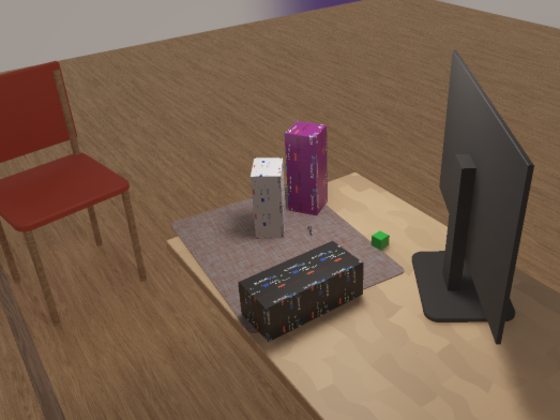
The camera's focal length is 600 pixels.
| the box at 269,197 depth | 133 cm |
| the spot at 290,280 camera depth | 112 cm |
| the monitor at 475,212–the spot at 445,167 distance | 27 cm |
| lens-to-monitor at 475,212 distance | 105 cm |
| the spot at 12,275 depth value | 255 cm |
| the spot at 445,167 depth | 130 cm |
| farther one between the spot at 470,242 and the spot at 304,185 | The spot at 304,185 |
